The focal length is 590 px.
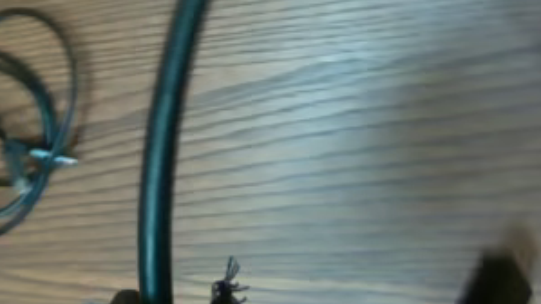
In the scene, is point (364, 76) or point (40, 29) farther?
point (40, 29)

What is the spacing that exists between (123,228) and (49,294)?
0.252 feet

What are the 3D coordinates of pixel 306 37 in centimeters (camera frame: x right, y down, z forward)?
(1.8, -6.1, 31.4)

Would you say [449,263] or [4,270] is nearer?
[449,263]

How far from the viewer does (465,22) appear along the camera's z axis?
29.6cm

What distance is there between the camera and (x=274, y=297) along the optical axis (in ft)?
1.133

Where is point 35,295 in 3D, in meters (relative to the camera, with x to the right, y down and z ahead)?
(-0.158, 0.097, 0.384)

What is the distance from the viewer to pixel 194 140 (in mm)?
338

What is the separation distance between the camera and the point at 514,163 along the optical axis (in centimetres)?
30.4

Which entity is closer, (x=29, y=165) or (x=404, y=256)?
(x=404, y=256)

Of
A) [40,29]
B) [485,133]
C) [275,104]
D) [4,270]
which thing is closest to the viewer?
[485,133]

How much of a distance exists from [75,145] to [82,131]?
0.036ft

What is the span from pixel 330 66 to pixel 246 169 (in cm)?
7.4

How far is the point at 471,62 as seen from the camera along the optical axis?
0.299 meters

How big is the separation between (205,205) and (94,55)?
0.368 ft

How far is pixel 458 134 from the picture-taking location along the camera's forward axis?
1.007 feet

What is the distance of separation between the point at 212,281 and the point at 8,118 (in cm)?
16.8

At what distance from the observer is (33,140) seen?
0.363 meters

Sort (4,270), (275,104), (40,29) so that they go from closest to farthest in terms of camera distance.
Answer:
(275,104)
(40,29)
(4,270)

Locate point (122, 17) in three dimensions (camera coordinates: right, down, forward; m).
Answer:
(-0.088, -0.080, 0.335)

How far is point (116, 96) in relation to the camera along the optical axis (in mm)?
344

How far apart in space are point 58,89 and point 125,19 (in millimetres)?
64

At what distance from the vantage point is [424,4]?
0.298 m
